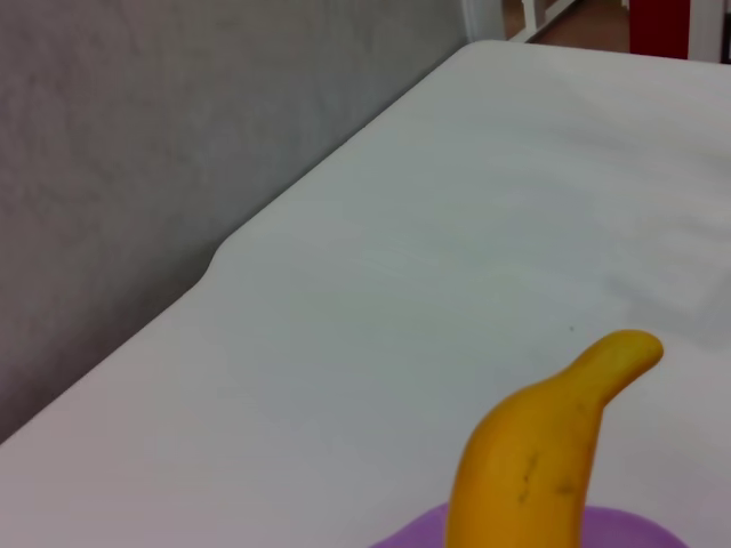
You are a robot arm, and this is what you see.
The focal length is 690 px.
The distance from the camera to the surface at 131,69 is 505 mm.
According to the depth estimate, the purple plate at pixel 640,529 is 307 mm from the camera.
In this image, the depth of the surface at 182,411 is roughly 459 mm.
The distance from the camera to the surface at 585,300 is 428 mm.
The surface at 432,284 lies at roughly 479 mm from the camera.
